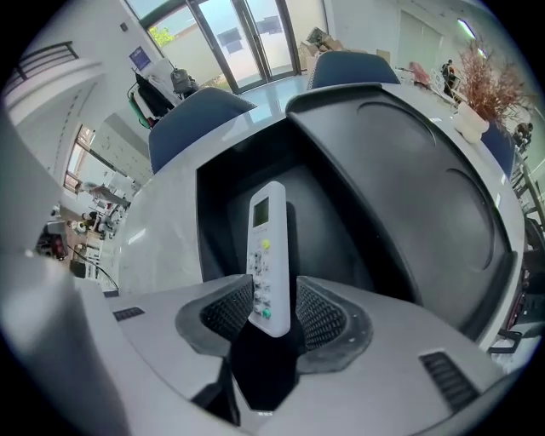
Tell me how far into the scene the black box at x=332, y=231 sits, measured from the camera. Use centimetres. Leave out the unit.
12.3

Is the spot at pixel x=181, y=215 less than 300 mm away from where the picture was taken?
yes

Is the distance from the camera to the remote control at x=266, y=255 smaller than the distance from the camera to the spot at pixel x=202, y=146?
yes

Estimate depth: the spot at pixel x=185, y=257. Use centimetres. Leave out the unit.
16.8

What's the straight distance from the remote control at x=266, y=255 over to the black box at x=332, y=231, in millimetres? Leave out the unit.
71

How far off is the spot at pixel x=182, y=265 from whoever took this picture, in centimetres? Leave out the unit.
16.4

